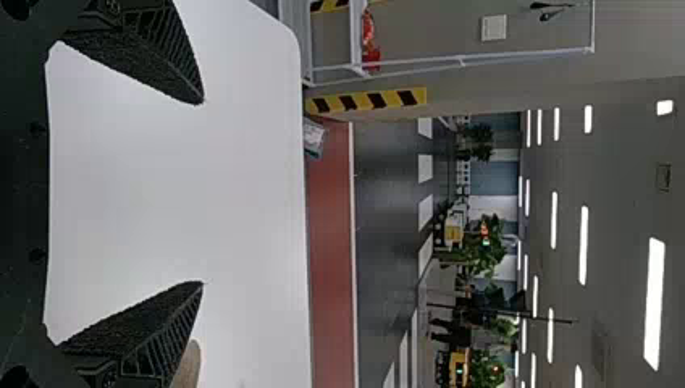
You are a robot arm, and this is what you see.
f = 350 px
Query: Give me the depth of pixel x=638, y=134. In meters, please.
Result: Around 3.80 metres
Query: Between pixel x=668, y=301 and pixel x=131, y=238, what's closest to the camera?
Result: Pixel x=131, y=238
Query: Pixel x=643, y=290 from pixel x=131, y=238, distance (meters)?
Result: Around 4.87 metres
Query: Tell which is farther away: pixel x=632, y=136 or pixel x=467, y=261.
Result: Pixel x=467, y=261
Query: Say the depth of pixel x=643, y=290. In meters, please.
Result: Around 3.68 metres
